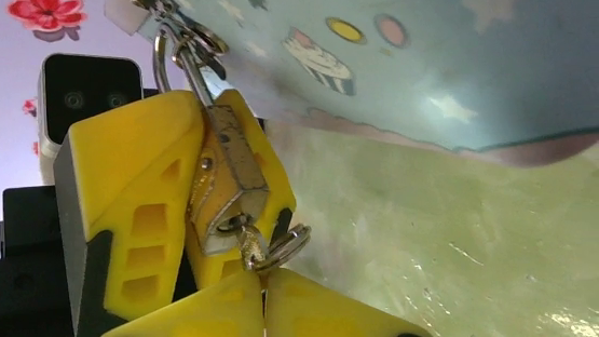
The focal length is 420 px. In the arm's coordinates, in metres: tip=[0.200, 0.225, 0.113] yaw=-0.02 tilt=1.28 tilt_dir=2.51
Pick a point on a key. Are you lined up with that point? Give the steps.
Key: at (252, 243)
Where the gripper would land if lowered vertically: (578, 255)
Gap right in the picture ≈ -0.015 m
Gap up in the picture ≈ 0.008 m
Picture right, in the arm's axes = (cos(yaw), sin(yaw)) = (cos(-0.02), sin(-0.02)) = (1.000, -0.020)
Picture up, in the arm's axes = (-sin(yaw), cos(yaw)) = (0.020, 1.000)
Move = gap right * picture right + gap up * picture up = -0.015 * (1.000, -0.020) + 0.008 * (0.020, 1.000) = (-0.015, 0.008) m
New position = tip + move = (0.200, 0.225) + (-0.015, 0.008) = (0.185, 0.233) m
Distance to move = sqrt((-0.015)^2 + 0.008^2) = 0.017 m
Lined up (within 0.02 m)? 0.017 < 0.02, so yes
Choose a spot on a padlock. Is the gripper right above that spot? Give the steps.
Padlock: at (228, 174)
Where the gripper would land if lowered vertically: (578, 255)
Gap right in the picture ≈ 0.000 m
Gap up in the picture ≈ 0.025 m
Picture right, in the arm's axes = (cos(yaw), sin(yaw)) = (cos(-0.02), sin(-0.02)) = (1.000, -0.020)
Picture up, in the arm's axes = (-sin(yaw), cos(yaw)) = (0.020, 1.000)
Move = gap right * picture right + gap up * picture up = 0.000 * (1.000, -0.020) + 0.025 * (0.020, 1.000) = (0.001, 0.025) m
New position = tip + move = (0.200, 0.225) + (0.001, 0.025) = (0.201, 0.250) m
Distance to move = sqrt(0.001^2 + 0.025^2) = 0.025 m
Lined up (within 0.02 m)? 0.025 >= 0.02, so no
